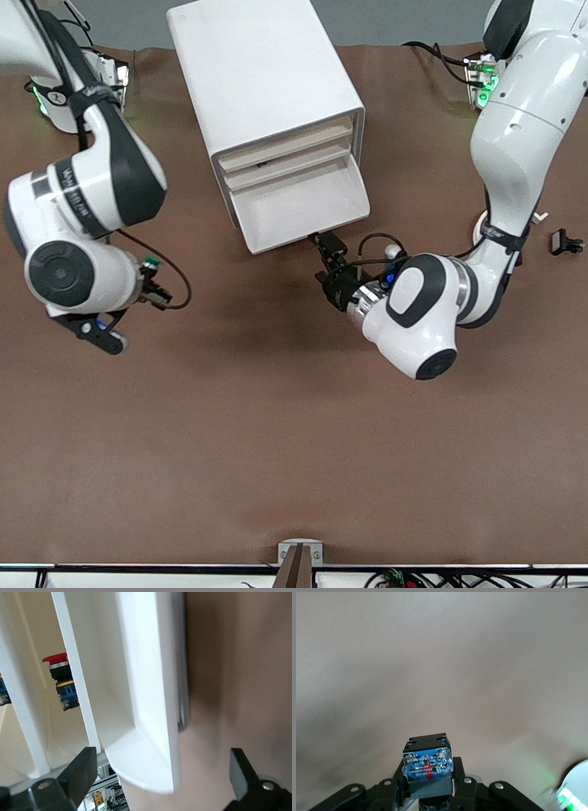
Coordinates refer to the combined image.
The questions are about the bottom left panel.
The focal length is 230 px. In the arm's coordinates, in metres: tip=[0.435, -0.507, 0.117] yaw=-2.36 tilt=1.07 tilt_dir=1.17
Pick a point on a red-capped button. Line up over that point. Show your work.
Red-capped button: at (55, 660)
Spot straight below the gripper: (272, 710)
Error right in the picture ≈ -0.211 m
Error up in the picture ≈ 0.023 m
Picture right, in the arm's axes = (cos(yaw), sin(yaw)) = (cos(-2.36), sin(-2.36)) = (-0.710, -0.704)
Picture up, in the arm's axes = (-sin(yaw), cos(yaw)) = (0.704, -0.710)
Move = error right × picture right + error up × picture up = -0.211 × (-0.710, -0.704) + 0.023 × (0.704, -0.710) = (0.166, 0.132) m
Goal = tip + move = (0.435, -0.507) + (0.166, 0.132) = (0.601, -0.375) m
Length of the move = √(0.166² + 0.132²) = 0.212 m
Lined up to begin with (within 0.02 m)? 0.212 ≥ 0.02, so no
